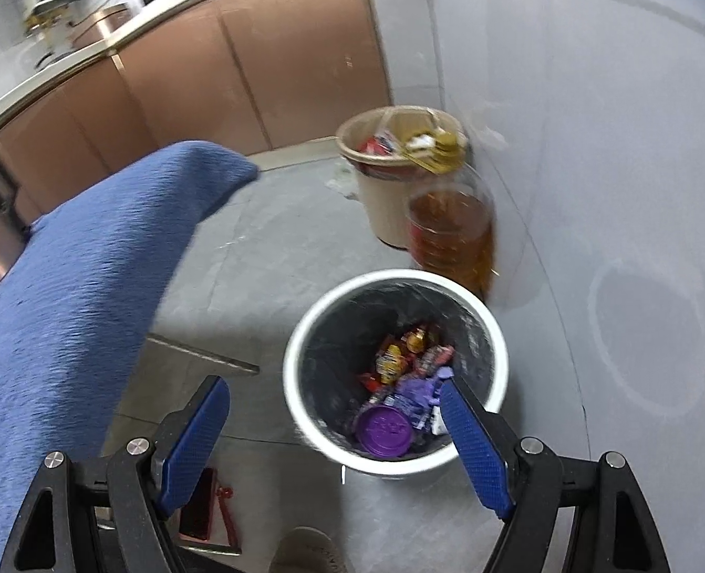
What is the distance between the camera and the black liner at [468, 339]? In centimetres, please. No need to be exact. Roughly 37 cm.
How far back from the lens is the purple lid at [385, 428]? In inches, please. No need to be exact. Roughly 17 in.
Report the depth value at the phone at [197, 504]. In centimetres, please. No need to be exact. Roughly 46 cm.
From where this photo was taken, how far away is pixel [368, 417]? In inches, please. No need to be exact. Roughly 18 in.
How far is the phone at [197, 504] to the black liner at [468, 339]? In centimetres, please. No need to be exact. Roughly 57 cm.
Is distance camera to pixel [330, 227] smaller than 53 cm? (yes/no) No.
